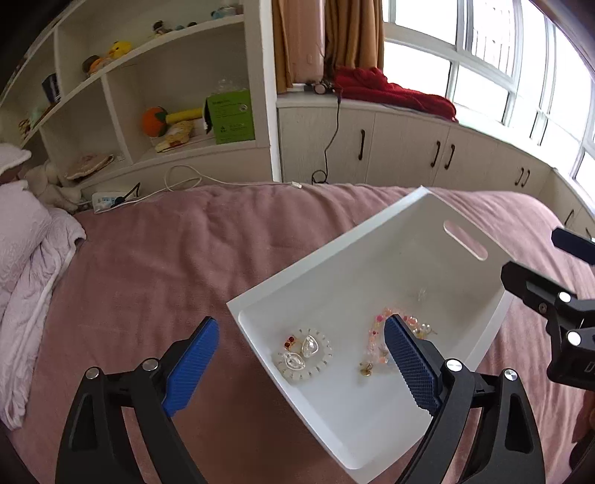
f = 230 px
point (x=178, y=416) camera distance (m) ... 0.189
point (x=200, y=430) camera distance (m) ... 0.181
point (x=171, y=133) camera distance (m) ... 0.436
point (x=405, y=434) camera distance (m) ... 0.173
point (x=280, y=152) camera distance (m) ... 0.800
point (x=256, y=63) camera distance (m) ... 0.311
